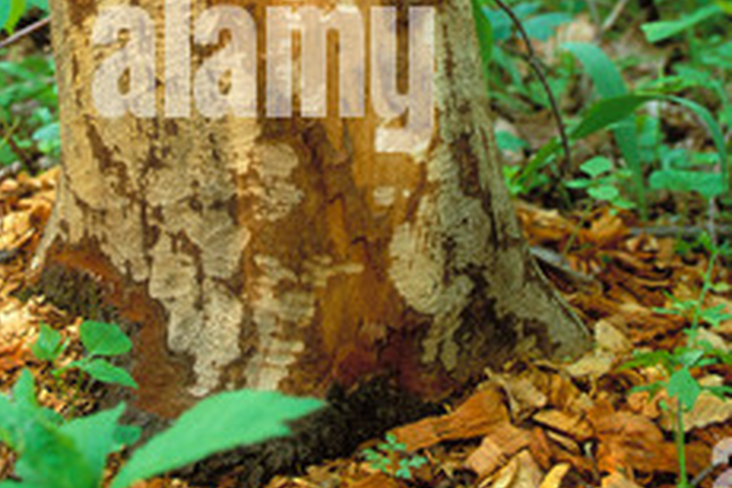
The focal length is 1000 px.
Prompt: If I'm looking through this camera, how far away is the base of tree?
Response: 75.3 centimeters

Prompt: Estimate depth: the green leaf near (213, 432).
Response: 47.3 centimeters

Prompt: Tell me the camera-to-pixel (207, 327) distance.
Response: 77.1 centimeters

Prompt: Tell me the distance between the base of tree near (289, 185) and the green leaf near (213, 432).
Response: 29.9 centimeters

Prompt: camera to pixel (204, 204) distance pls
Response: 76.6 centimeters

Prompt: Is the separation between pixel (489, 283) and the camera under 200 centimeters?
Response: yes

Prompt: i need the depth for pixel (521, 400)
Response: 80.2 centimeters

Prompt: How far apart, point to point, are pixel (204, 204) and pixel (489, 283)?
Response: 24.8 centimeters

